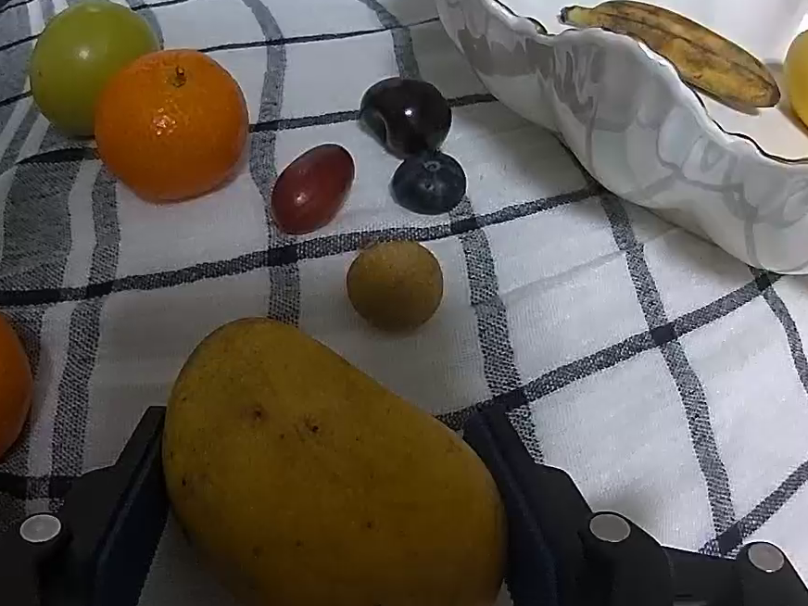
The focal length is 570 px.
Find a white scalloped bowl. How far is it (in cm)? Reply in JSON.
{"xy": [637, 145], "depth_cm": 12.0}
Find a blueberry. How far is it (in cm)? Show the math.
Pixel: (429, 181)
Opposite edges: (390, 183), (466, 183)
Size in pixels = 466 - 390 = 76 px
Real size: about 2.3 cm
Distance = focal length * real size / size in pixels = 570 * 2.3 / 76 = 17.2 cm
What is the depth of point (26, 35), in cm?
25.8
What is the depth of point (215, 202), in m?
0.172
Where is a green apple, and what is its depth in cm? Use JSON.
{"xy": [88, 62], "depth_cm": 16.7}
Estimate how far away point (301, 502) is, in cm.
8.3
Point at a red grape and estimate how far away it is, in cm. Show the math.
Pixel: (311, 188)
Opposite edges: (274, 222), (352, 157)
Size in pixels = sqrt((352 - 274)^2 + (222 - 157)^2) = 102 px
Real size: about 3.0 cm
Distance = focal length * real size / size in pixels = 570 * 3.0 / 102 = 16.8 cm
